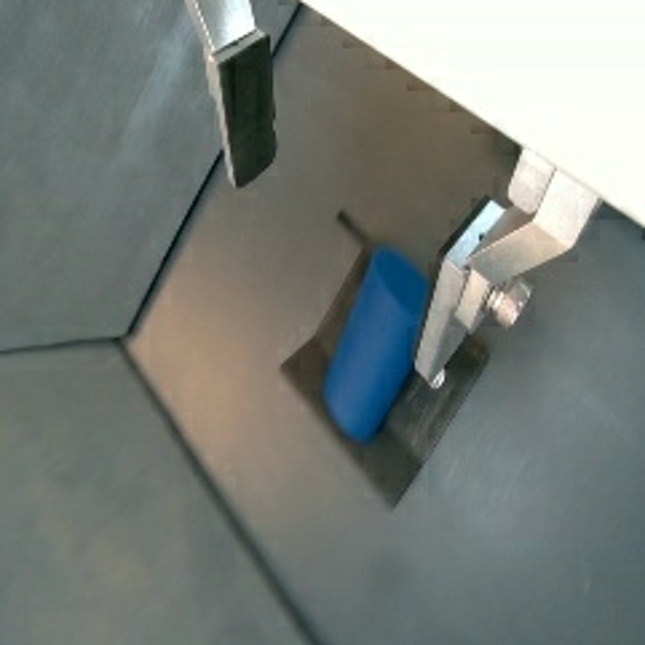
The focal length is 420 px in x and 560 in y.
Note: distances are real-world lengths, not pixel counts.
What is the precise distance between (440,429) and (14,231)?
414mm

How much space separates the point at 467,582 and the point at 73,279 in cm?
41.6

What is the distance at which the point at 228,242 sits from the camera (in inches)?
16.13

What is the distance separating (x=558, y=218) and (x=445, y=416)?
24.8 centimetres

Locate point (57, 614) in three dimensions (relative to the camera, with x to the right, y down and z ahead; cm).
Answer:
(-20.8, 17.2, 31.9)

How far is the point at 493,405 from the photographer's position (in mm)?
312

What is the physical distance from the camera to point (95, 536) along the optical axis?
35.0cm

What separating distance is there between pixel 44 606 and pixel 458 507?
328 mm

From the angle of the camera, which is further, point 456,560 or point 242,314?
point 242,314

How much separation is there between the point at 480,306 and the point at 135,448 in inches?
14.76

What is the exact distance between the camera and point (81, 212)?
402 millimetres

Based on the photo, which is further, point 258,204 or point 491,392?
point 258,204

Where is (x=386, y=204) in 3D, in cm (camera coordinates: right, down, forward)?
(5.4, -7.5, 35.4)

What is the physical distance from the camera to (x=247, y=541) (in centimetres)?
37.7

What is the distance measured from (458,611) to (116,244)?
1.297ft

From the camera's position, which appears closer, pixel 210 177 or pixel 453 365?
pixel 453 365

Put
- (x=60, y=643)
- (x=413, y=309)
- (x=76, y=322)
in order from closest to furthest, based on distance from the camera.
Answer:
1. (x=413, y=309)
2. (x=60, y=643)
3. (x=76, y=322)

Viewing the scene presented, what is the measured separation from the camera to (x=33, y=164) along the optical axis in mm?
383

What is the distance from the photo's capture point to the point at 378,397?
287 mm

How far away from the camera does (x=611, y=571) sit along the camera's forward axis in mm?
277

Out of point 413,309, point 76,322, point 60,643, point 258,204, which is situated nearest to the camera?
point 413,309

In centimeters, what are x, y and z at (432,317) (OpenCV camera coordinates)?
(3.0, -0.1, 11.6)

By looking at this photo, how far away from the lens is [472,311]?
10.5 cm
